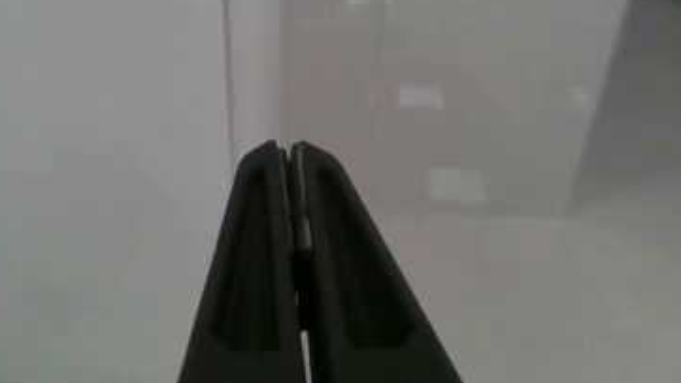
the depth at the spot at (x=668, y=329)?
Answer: Approximately 105.8 cm.
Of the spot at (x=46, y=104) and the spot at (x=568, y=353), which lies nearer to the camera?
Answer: The spot at (x=46, y=104).
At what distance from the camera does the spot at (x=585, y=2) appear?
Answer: Approximately 112.1 cm.
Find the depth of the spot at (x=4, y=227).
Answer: Approximately 61.1 cm.
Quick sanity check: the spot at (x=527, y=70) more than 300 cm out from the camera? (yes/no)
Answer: No.
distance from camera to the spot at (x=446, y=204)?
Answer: Approximately 130.5 cm.
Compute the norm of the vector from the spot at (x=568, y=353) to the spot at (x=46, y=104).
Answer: Approximately 83.4 cm.
